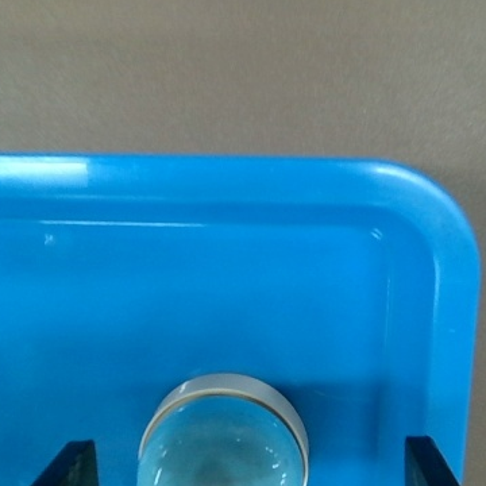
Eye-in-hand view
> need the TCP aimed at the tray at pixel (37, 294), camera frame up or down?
up
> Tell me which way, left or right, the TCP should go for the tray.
left
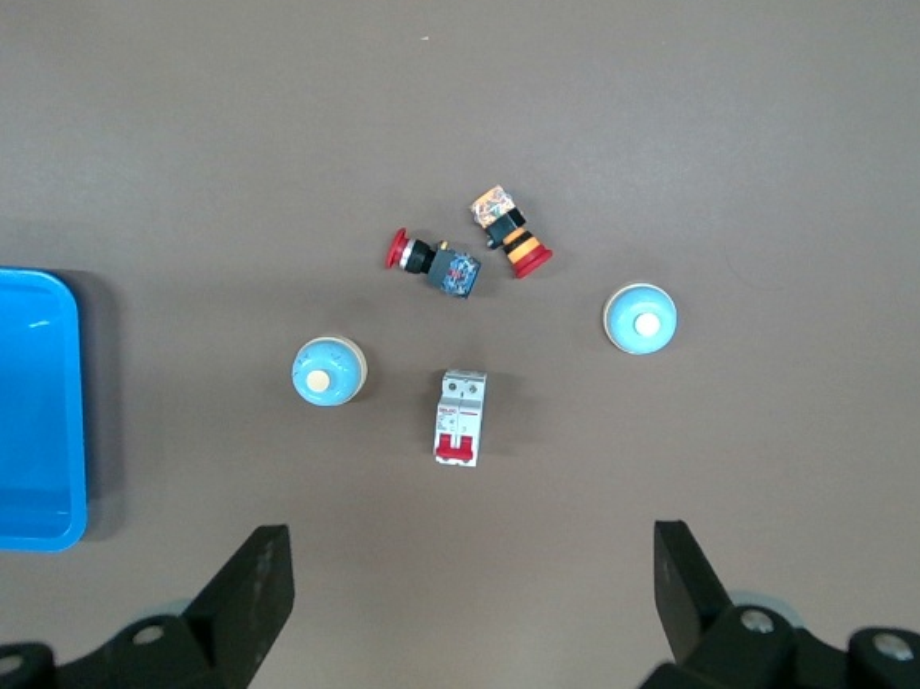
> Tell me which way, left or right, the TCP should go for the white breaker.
left
